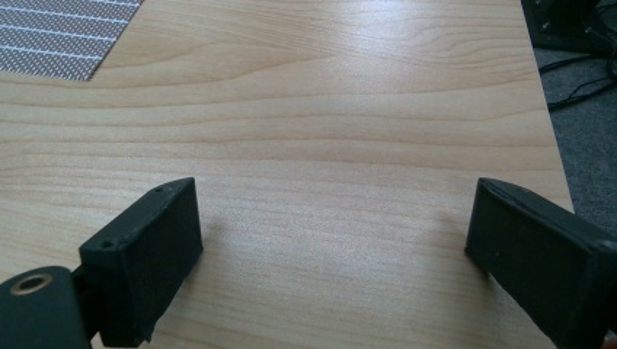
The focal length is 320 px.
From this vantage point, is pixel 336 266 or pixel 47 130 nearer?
pixel 336 266

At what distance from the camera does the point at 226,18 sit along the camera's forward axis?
0.500 feet

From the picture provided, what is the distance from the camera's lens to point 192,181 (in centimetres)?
8.5

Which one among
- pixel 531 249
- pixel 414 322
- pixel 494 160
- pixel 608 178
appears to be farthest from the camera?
pixel 608 178

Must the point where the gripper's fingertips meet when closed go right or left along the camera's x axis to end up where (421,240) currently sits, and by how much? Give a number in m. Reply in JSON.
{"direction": "right", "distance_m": 0.028}

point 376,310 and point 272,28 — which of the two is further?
point 272,28

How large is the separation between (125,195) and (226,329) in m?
0.06

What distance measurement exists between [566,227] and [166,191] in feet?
0.29

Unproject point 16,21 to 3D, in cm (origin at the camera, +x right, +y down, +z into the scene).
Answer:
(-13.8, -7.3, 15.0)

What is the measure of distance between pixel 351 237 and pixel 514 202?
4.7 cm

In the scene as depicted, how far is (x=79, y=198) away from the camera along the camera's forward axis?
108mm

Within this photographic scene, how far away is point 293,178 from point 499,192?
63 millimetres

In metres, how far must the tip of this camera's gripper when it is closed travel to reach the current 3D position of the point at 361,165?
0.02

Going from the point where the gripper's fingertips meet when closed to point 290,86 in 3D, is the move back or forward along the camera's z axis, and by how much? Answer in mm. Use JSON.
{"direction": "forward", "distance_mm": 20}

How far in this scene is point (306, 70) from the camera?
0.14 m

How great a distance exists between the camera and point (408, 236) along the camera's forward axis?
0.10 m

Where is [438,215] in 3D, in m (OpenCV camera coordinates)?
(0.044, 0.014, 0.106)

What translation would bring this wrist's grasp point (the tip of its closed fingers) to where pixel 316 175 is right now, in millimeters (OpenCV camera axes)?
(-6, -8, 1)

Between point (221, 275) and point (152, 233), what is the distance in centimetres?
3.6

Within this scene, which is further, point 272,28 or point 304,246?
point 272,28

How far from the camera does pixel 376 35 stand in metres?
0.15

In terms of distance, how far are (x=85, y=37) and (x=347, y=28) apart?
12.2 centimetres

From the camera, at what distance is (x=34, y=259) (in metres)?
0.10

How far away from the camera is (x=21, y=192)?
0.11m

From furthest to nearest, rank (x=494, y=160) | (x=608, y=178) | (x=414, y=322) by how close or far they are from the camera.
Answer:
(x=608, y=178)
(x=494, y=160)
(x=414, y=322)

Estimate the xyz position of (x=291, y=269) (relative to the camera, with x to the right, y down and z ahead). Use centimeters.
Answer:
(-0.5, 2.9, 9.8)

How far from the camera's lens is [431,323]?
0.09 m
